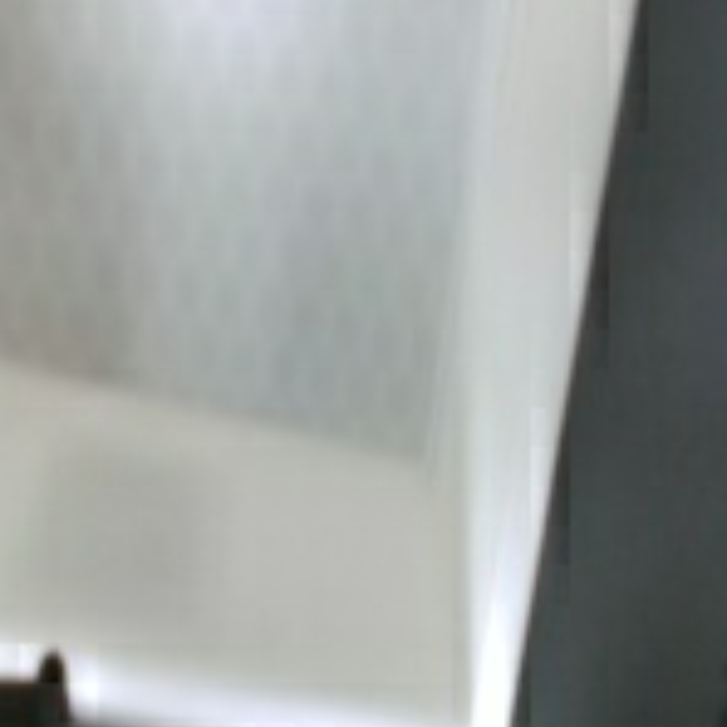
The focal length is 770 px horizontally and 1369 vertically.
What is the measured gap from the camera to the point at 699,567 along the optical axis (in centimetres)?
15.1

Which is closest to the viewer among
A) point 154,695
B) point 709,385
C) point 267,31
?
point 154,695

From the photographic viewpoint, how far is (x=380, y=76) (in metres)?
0.123

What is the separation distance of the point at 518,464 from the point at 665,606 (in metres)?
0.071

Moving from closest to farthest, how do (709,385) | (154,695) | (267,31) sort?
(154,695), (267,31), (709,385)

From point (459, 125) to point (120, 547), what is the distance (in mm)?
64

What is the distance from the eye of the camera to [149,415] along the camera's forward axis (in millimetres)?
132

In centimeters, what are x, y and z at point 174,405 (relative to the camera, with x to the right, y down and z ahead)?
(-3.3, 0.4, 13.3)

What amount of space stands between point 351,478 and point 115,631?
4.5 cm

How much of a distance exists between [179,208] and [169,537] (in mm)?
31

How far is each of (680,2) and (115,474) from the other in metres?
0.100

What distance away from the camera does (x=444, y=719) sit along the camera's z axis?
10.4 centimetres

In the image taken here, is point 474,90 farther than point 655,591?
No

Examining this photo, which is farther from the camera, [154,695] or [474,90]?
[474,90]

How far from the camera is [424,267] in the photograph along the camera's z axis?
0.131 m

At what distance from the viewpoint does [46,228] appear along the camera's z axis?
0.409ft

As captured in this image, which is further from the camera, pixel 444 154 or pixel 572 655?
pixel 572 655

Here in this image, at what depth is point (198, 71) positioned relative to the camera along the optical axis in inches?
4.76

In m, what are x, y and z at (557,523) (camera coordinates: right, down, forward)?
(0.036, 0.017, 0.147)

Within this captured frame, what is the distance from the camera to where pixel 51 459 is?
120 mm

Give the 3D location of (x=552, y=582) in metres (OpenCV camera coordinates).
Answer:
(0.036, 0.023, 0.150)

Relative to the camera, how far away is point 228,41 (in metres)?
0.120

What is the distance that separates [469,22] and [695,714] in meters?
0.093
